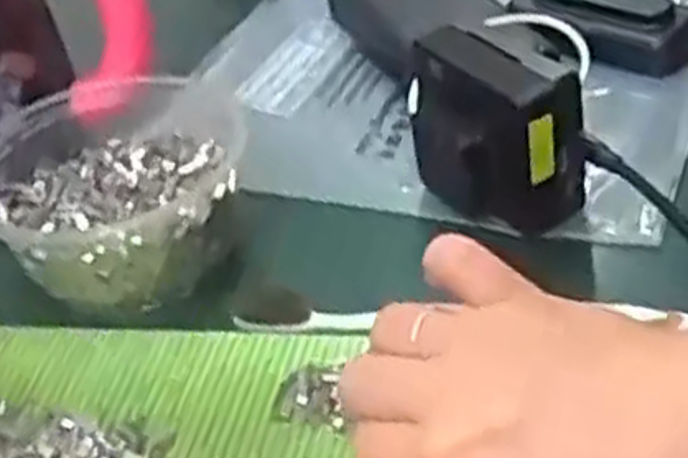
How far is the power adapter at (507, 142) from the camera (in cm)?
47.7
